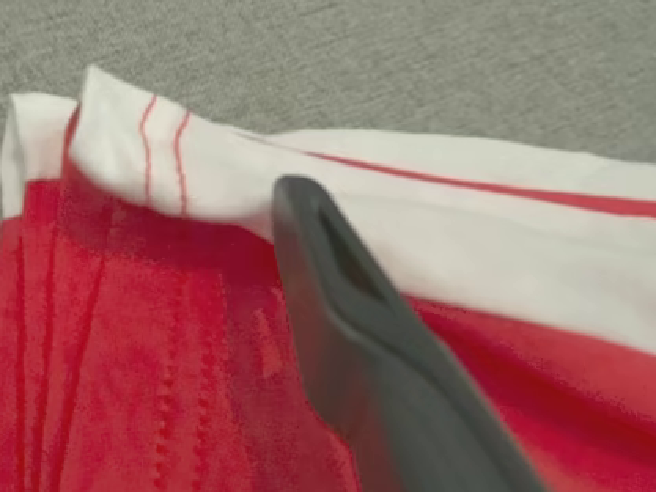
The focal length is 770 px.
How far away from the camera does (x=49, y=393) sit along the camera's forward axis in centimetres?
10.4

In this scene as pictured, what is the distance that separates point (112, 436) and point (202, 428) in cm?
1.3

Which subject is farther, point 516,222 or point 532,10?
point 532,10

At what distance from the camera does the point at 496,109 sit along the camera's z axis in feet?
0.560

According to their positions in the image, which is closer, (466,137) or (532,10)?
(466,137)

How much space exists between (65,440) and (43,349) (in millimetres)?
14

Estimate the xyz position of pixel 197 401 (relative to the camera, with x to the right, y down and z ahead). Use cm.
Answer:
(-1.9, 2.2, 11.2)

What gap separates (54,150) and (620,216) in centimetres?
10.3

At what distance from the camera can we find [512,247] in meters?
0.134

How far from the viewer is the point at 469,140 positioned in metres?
0.157

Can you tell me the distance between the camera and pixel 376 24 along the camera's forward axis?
17.3cm

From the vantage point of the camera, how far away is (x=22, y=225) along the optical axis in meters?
0.117

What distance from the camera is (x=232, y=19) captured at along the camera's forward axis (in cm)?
15.9

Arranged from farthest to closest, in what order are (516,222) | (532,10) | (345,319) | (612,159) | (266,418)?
(532,10) → (612,159) → (516,222) → (266,418) → (345,319)

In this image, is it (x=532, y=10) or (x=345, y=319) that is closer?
(x=345, y=319)

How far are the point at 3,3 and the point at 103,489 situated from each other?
0.318ft

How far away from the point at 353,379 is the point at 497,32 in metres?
0.125

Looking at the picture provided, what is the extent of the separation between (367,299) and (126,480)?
0.139 feet

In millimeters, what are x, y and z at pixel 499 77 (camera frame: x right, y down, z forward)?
(35, -36, 177)

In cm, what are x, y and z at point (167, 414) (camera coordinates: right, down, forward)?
(-2.2, 2.4, 10.9)

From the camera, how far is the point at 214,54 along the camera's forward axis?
15.2 centimetres

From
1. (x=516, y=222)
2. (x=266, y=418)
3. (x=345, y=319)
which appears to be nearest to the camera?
(x=345, y=319)

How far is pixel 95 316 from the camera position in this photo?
0.368ft
